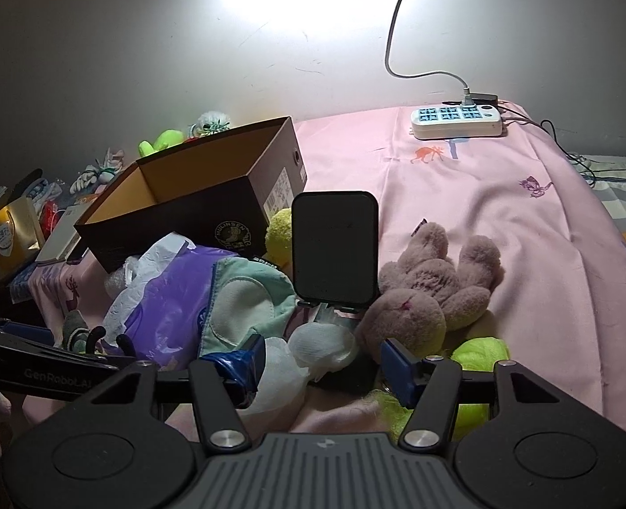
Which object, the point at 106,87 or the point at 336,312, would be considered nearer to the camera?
the point at 336,312

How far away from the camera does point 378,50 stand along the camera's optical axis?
0.626m

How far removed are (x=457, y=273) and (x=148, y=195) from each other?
57.0cm

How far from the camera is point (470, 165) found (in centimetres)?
44.8

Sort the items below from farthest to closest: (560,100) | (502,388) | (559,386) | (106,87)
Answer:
(106,87) → (560,100) → (559,386) → (502,388)

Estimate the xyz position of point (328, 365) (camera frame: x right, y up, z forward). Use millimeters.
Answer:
(11, -79, 228)

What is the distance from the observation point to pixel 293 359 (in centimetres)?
22.8

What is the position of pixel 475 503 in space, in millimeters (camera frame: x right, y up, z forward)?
(25, -39, 36)

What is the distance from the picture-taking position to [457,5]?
1.678 feet

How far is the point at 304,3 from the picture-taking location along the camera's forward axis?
22.82 inches

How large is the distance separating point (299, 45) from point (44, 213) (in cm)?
90.4

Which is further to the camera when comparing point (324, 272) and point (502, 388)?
point (324, 272)

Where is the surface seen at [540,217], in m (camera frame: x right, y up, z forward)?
(0.263, 0.045, 0.318)

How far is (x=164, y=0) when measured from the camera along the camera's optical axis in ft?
1.940

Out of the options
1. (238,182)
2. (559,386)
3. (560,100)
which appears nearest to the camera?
(559,386)

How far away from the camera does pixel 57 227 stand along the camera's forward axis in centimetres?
74.9

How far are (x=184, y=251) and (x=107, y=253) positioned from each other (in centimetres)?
21.4

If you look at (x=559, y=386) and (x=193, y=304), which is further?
(x=193, y=304)

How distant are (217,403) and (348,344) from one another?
0.179 metres

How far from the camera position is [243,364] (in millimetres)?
97

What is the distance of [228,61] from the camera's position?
2.289 feet

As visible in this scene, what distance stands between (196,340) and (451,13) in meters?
0.761

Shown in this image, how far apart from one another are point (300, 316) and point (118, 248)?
0.974 ft
